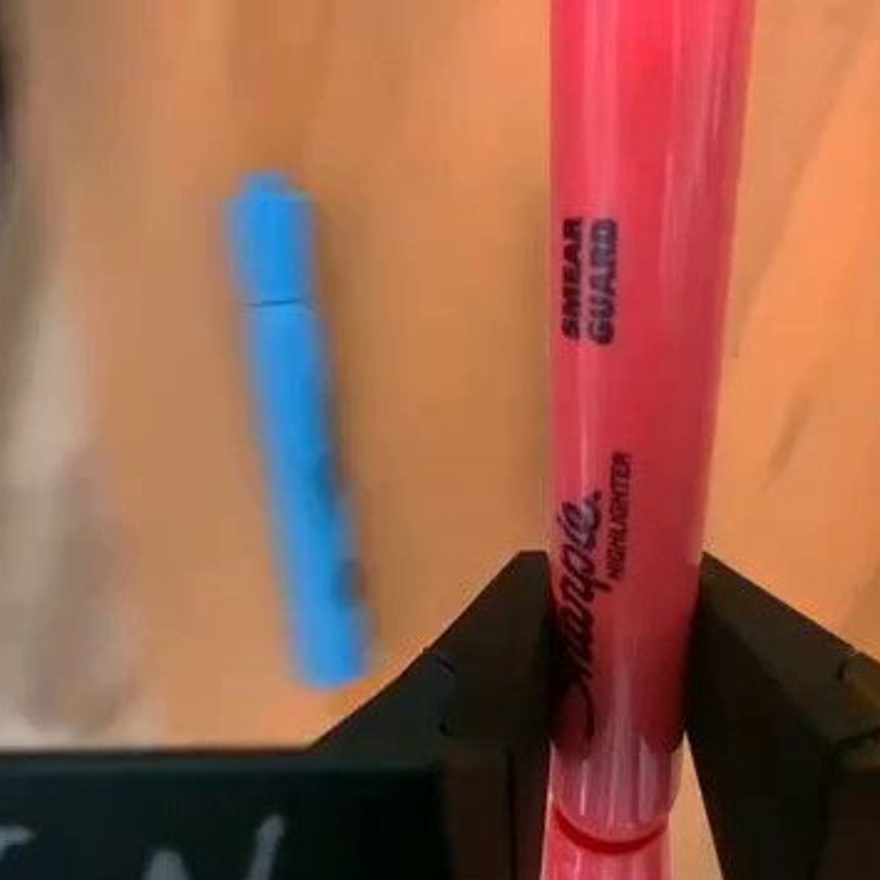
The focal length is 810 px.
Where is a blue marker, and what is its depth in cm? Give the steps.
Position in the image: (272, 212)
Endpoints: (264, 174), (332, 685)
Apparent size = √((332 − 264)² + (685 − 174)²) = 516 px
Actual size ≈ 12.1 cm
Depth = focal length × actual size / apparent size = 810 × 12.1 / 516 = 19.0 cm
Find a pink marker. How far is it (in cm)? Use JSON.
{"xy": [647, 53], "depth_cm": 6.5}
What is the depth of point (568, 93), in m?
0.069
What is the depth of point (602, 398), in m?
0.076
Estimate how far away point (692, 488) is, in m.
0.081
